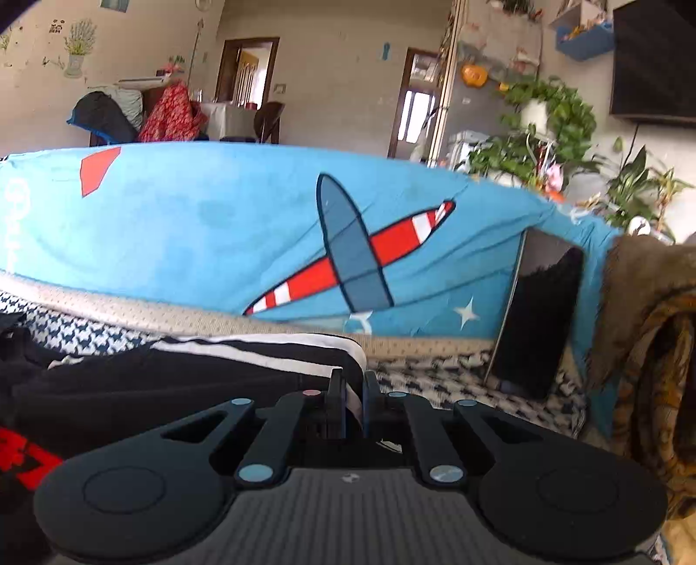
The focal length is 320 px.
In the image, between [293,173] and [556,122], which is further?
[556,122]

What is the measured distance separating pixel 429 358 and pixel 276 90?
4.520 metres

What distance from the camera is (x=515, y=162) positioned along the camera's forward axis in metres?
1.094

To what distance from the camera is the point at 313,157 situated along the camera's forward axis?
0.278 metres

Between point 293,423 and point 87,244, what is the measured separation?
355mm

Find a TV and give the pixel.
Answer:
[653, 60]

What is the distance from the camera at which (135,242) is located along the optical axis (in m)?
0.276

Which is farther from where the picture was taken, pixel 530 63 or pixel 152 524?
pixel 530 63

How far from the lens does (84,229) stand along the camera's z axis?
0.268m

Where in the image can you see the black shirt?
(152, 383)

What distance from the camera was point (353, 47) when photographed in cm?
321.3

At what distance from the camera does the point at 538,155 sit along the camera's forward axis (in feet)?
3.428

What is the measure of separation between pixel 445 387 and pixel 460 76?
2.093 m

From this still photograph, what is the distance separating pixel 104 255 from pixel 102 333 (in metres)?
0.090

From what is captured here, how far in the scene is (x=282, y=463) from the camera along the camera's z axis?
0.060 meters

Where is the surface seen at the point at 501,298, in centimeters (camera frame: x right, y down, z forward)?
(14.9, -0.3, 29.6)

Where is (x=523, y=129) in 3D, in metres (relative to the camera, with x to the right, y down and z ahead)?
(0.700, -0.695, 1.035)

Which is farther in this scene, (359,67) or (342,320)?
(359,67)

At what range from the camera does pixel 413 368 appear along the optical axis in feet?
0.942
